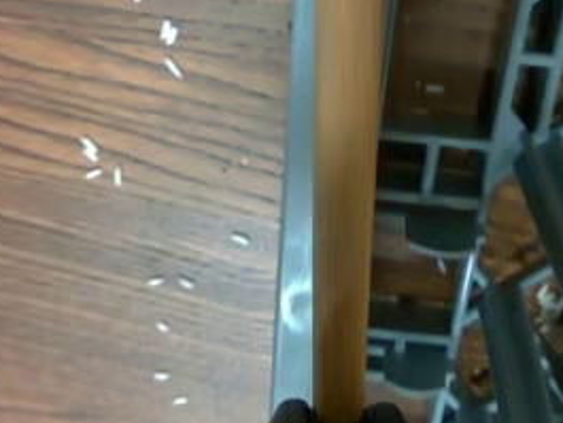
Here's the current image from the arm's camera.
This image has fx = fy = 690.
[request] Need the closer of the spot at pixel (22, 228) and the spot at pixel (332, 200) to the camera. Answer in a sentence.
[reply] The spot at pixel (332, 200) is the nearer one.
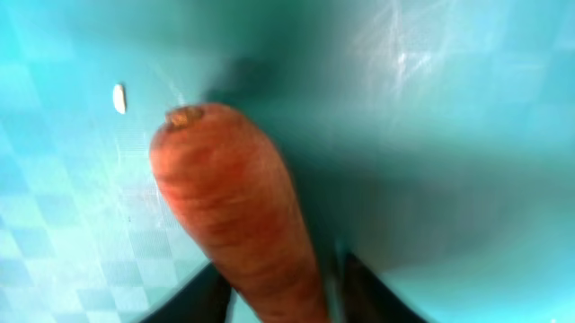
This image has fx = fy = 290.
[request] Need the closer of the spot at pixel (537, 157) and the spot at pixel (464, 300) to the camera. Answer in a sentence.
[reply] The spot at pixel (537, 157) is the nearer one.
